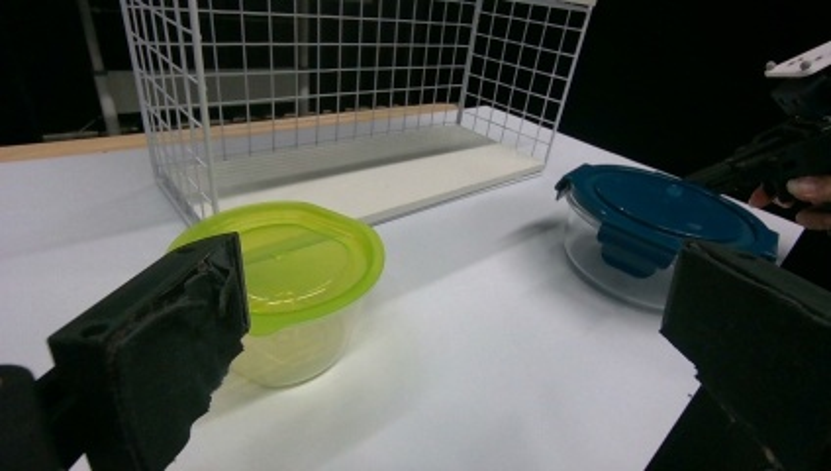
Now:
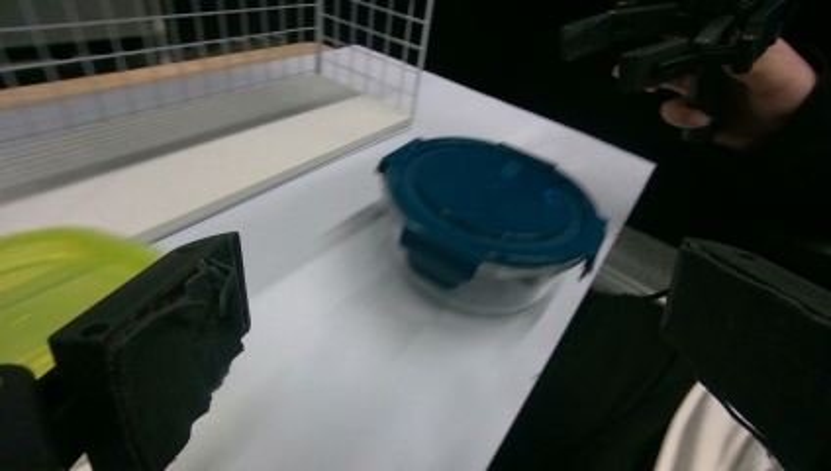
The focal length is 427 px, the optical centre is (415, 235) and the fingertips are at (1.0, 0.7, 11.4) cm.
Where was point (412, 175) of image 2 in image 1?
[592, 188]
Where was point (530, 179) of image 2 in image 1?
[694, 199]
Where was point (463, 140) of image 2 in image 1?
[625, 167]
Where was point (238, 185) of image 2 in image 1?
[406, 199]
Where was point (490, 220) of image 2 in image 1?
[672, 224]
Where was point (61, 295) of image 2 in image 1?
[313, 251]
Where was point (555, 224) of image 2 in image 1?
[730, 233]
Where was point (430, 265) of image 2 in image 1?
[622, 258]
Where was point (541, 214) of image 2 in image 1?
[715, 224]
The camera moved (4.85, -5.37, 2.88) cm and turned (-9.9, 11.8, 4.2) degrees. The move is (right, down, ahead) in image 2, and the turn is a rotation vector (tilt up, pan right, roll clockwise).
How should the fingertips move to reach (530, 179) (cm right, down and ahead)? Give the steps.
In image 1: (694, 199)
Lens distortion: small
Without the rotation = (694, 199) rotated by (9.9, -11.8, -4.2) degrees = (583, 114)
Parallax in y = 114 - 179 = -65 px
Pixels from centre = 114 - 235 = -121 px
Depth = (focal length · move down - pixels from centre · move ahead) / parallax = (427 · (-5.37) - (-121) · 2.88) / (-65) = (-2292.99 - (-348.48)) / (-65) = -1944.51 / (-65) = 29.9 cm
Right of the camera = (x - centre x) · depth / focal length = (530 - 415) · 29.9 / 427 = 8.1 cm
Down from the camera = (y - centre y) · depth / focal length = (179 - 235) · 29.9 / 427 = -3.9 cm
From the fingertips = (right, down, depth) - fingertips = (8.1, -3.9, 29.9) - (1.0, 0.7, 11.4) = (7.1, -4.6, 18.5) cm
Is that point where the fingertips would close? no
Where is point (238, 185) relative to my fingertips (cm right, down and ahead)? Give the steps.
In image 1: (406, 199)
Lens distortion: small
Without the rotation = (406, 199) rotated by (9.9, -11.8, -4.2) degrees = (309, 125)
Parallax in x = 309 - 238 = 71 px
Pixels from centre = 309 - 415 = -106 px
Depth = (focal length · move right - pixels from centre · move ahead) / parallax = (427 · 4.85 - (-106) · 2.88) / 71 = (2070.95 - (-305.28)) / 71 = 2376.23 / 71 = 33.5 cm
Right of the camera = (x - centre x) · depth / focal length = (238 - 415) · 33.5 / 427 = -13.9 cm
Down from the camera = (y - centre y) · depth / focal length = (185 - 235) · 33.5 / 427 = -3.9 cm
From the fingertips = (right, down, depth) - fingertips = (-13.9, -3.9, 33.5) - (1.0, 0.7, 11.4) = (-14.9, -4.6, 22.1) cm
Is that point where the fingertips would close? no
